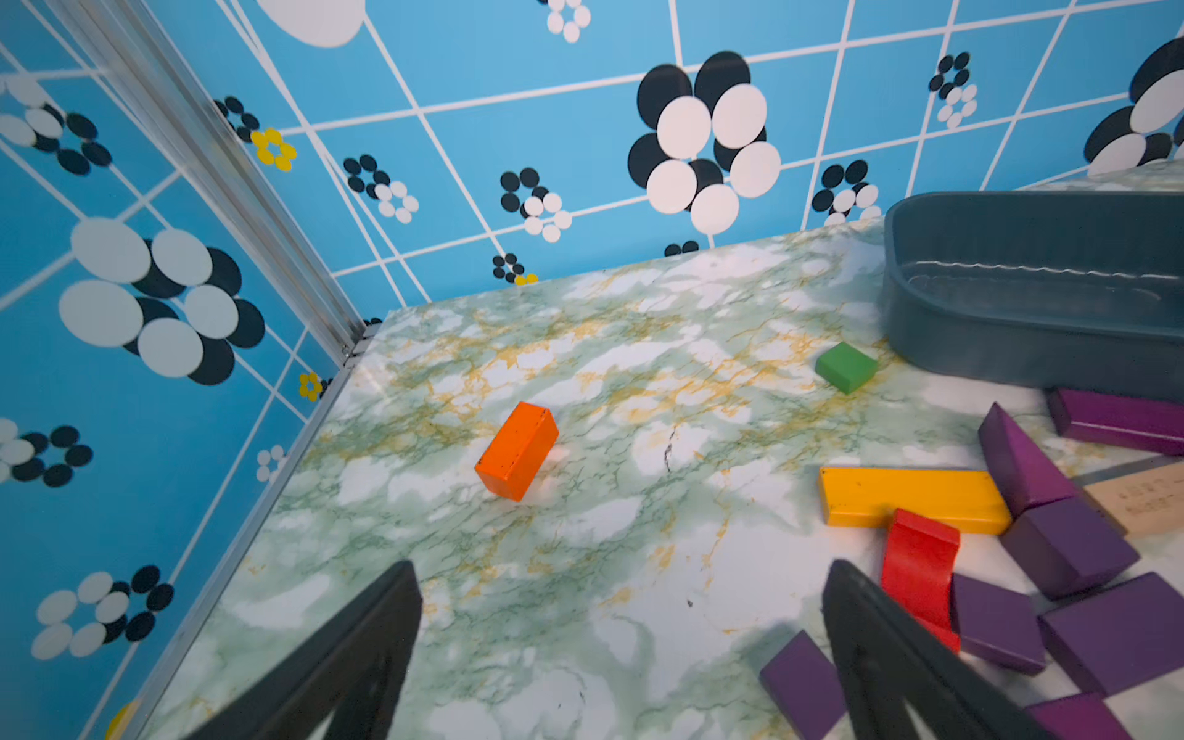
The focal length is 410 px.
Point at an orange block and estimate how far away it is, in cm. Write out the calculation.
Position in the image: (518, 451)
Endpoints: (495, 436), (542, 464)
Size in the image = sqrt((542 - 495)**2 + (464 - 436)**2) = 55 px
True size ~ 3.9 cm
Distance = focal length * true size / size in the image = 410 * 3.9 / 55 = 29.1 cm
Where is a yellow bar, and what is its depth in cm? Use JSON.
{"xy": [910, 497], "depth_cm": 23.9}
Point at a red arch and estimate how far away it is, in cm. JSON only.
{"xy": [919, 563], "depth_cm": 21.3}
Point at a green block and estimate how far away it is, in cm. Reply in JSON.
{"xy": [845, 365], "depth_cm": 31.3}
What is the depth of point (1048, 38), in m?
0.395
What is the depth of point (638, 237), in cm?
49.1
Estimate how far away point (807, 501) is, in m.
0.262
